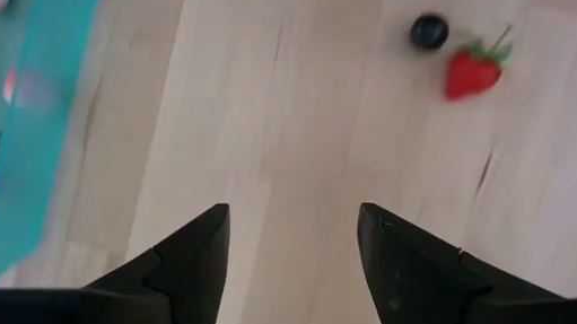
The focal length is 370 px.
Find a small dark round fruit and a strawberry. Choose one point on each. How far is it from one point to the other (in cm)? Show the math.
Small dark round fruit: pixel (429, 31), depth: about 24.4 cm
Strawberry: pixel (474, 67), depth: about 23.6 cm
Gap across the image: about 3.7 cm
Depth gap = 24.4 - 23.6 = 0.8 cm
Total distance = sqrt(gap across the image^2 + depth gap^2) = sqrt(3.7^2 + 0.8^2) = 3.8 cm
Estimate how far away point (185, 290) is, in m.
0.06
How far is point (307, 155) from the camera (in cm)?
26.6
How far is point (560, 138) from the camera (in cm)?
25.8
